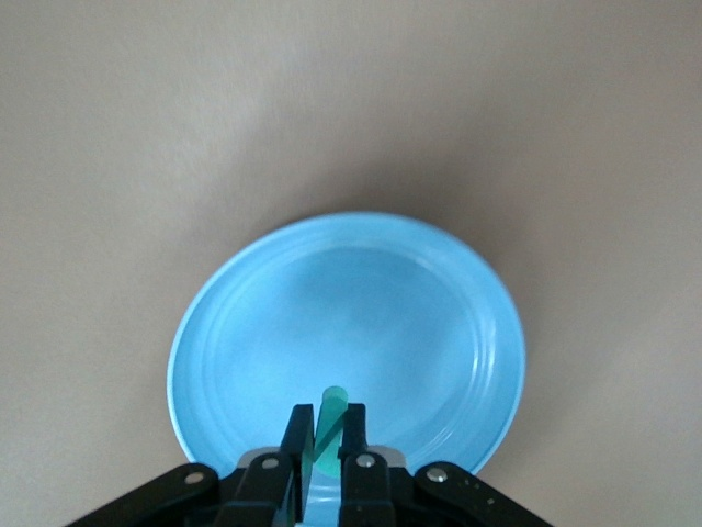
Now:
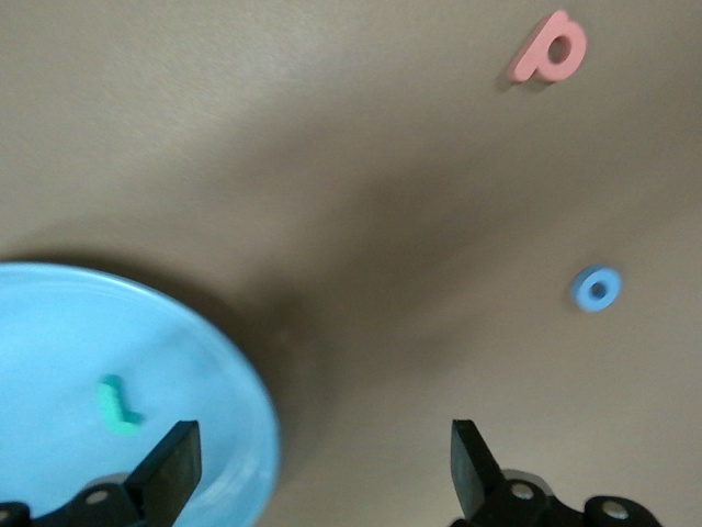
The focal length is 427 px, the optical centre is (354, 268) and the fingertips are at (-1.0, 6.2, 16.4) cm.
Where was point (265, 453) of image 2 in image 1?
[512, 335]
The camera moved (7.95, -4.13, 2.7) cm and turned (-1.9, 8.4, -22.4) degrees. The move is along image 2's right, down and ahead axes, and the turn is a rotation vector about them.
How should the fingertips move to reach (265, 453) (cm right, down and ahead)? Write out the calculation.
Same point in image 1: (512, 335)
Lens distortion: small
With the camera's turn undone = (512, 335) rotated by (1.9, -8.4, 22.4) degrees = (412, 360)
Disparity in x = 412 − 265 = 147 px
Pixels from centre = 412 − 354 = 58 px
Depth = (focal length × move right − pixels from centre × move ahead) ÷ disparity = (427 × 7.95 − 58 × 2.7) ÷ 147 = (3394.65 − 156.6) ÷ 147 = 3238.05 ÷ 147 = 22.0 cm
Right of the camera = (x − centre x) × depth ÷ focal length = (265 − 354) × 22.0 ÷ 427 = -4.6 cm
Down from the camera = (y − centre y) × depth ÷ focal length = (453 − 268) × 22.0 ÷ 427 = 9.5 cm
Offset = (right, down, depth) − fingertips = (-4.6, 9.5, 22.0) − (-1.0, 6.2, 16.4) = (-3.6, 3.3, 5.6) cm
If I closed now, would that point be between the fingertips? no
